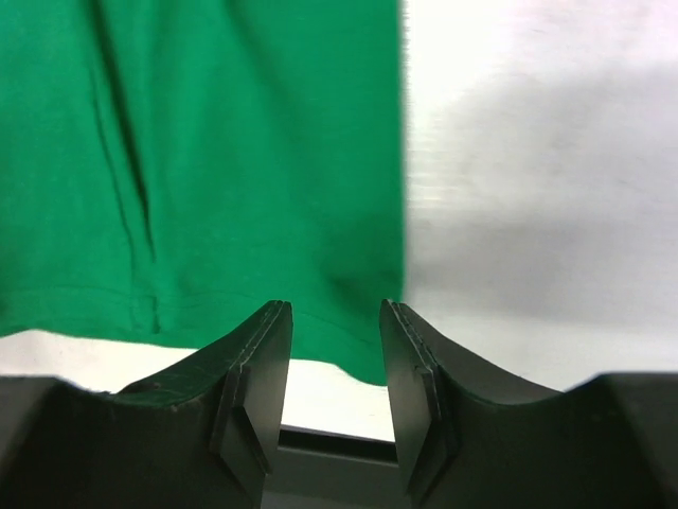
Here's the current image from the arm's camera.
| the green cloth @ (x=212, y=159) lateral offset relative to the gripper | left 5.0 centimeters |
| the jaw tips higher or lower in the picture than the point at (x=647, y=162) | lower |
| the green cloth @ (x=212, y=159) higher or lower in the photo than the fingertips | higher |
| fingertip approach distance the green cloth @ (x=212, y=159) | 6.2 centimeters |
